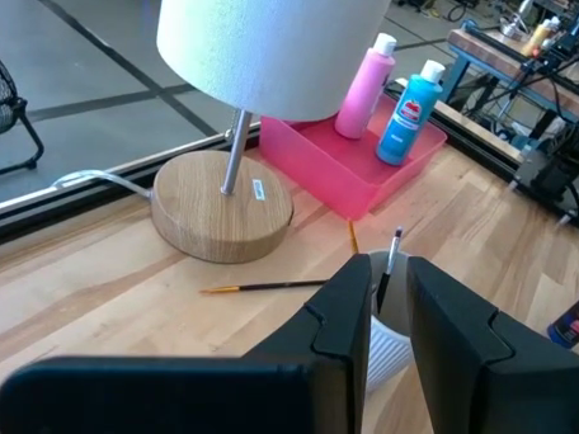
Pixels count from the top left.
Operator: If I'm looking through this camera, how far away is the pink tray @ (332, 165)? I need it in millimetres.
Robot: 489 millimetres.
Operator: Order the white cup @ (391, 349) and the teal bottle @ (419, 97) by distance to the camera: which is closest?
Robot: The white cup.
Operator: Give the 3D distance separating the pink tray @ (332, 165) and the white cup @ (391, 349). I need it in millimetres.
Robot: 262 millimetres.
